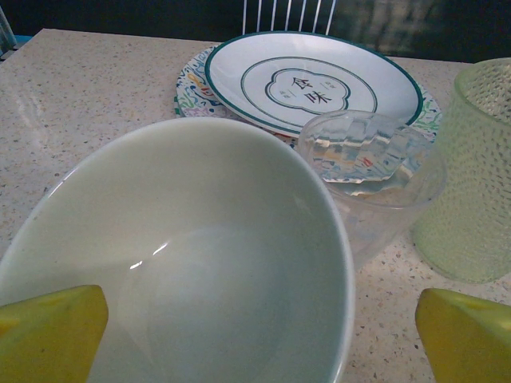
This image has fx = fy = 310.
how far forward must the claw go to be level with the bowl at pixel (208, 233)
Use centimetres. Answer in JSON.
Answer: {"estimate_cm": 4.1}
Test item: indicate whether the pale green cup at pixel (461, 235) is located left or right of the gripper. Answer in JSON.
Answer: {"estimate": "right"}
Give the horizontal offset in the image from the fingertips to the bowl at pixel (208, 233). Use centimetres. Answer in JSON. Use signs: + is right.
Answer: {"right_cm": -2.2}
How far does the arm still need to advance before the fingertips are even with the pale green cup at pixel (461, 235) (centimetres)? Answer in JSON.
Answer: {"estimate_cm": 8.5}
